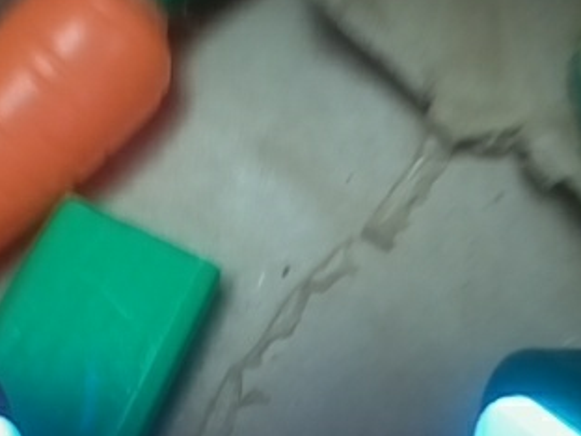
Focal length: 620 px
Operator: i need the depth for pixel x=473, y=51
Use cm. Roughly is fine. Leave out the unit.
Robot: 12
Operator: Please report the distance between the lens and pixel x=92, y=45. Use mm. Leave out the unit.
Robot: 94
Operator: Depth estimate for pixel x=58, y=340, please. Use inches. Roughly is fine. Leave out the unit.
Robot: 4
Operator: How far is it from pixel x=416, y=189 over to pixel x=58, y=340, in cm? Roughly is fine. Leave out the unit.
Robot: 7
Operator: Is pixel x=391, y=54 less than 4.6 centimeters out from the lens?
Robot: no
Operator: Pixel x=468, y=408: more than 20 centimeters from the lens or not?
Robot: no
